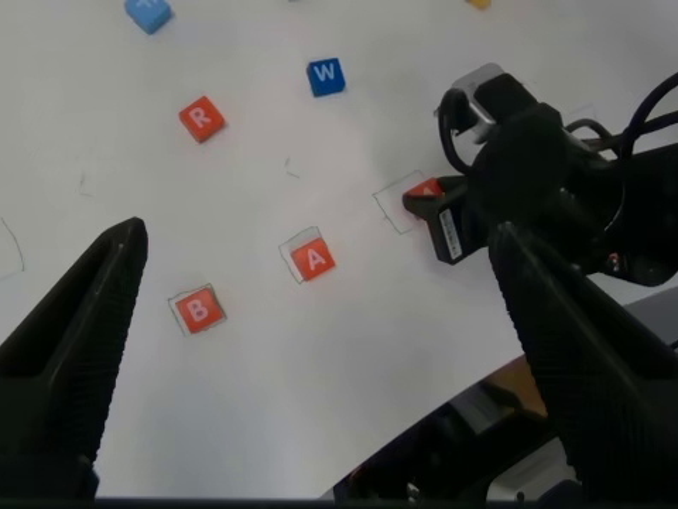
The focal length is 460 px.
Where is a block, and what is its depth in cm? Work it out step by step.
Position in the image: (324, 71)
Opposite edges: (322, 61), (330, 94)
Span in the image = sqrt((330 - 322)^2 + (94 - 61)^2) = 34 px
Actual span: about 3.2 cm
Depth = focal length * actual span / span in the image = 460 * 3.2 / 34 = 43.3 cm
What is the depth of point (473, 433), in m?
0.475
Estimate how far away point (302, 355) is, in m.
0.414
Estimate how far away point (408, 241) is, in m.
0.444
